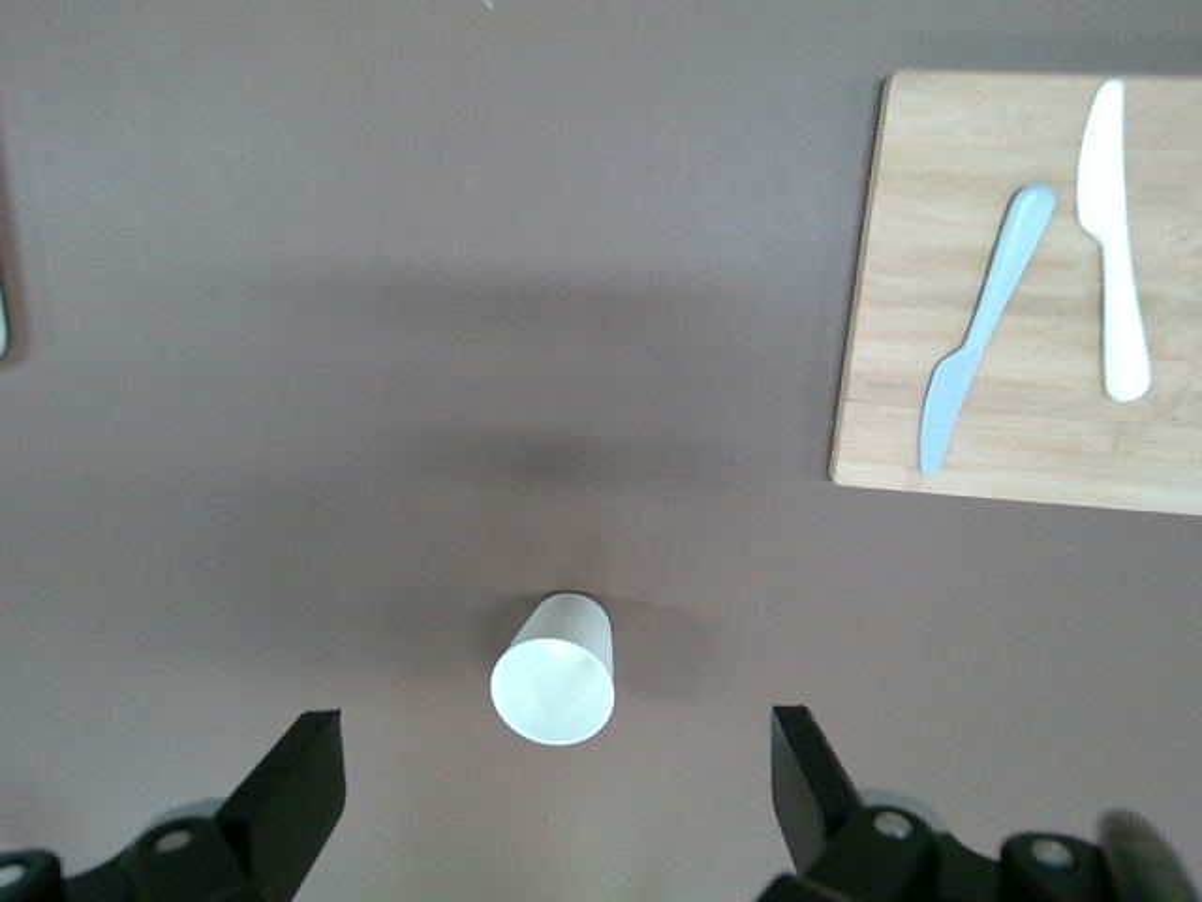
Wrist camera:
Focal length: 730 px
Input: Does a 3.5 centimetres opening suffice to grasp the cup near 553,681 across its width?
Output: No
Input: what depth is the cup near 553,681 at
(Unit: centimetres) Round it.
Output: Maybe 45 centimetres.
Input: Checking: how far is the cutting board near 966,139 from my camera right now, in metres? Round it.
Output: The cutting board near 966,139 sits about 0.40 metres away.
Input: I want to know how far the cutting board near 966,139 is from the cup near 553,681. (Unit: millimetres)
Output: I get 396 millimetres.
